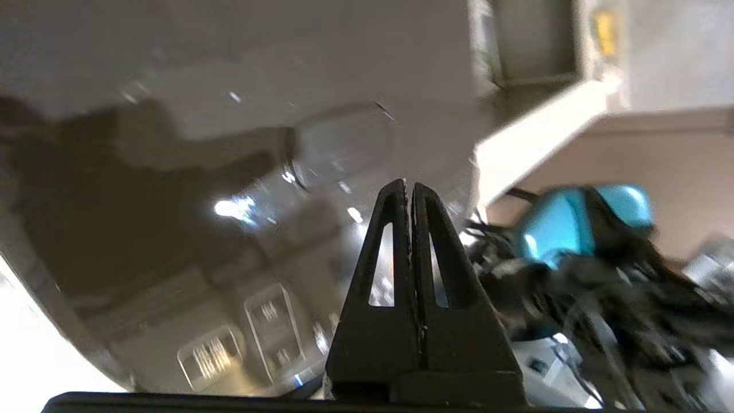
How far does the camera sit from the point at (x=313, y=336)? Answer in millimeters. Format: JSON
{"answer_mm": 200}

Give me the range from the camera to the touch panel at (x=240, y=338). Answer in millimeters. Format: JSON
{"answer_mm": 176}

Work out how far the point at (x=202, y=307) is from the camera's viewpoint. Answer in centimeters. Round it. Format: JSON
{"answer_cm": 16}

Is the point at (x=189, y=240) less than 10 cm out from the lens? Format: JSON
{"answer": false}

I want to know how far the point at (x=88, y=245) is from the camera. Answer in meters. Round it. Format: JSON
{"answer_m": 0.14}

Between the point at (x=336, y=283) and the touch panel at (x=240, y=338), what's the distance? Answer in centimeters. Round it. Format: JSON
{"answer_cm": 6}

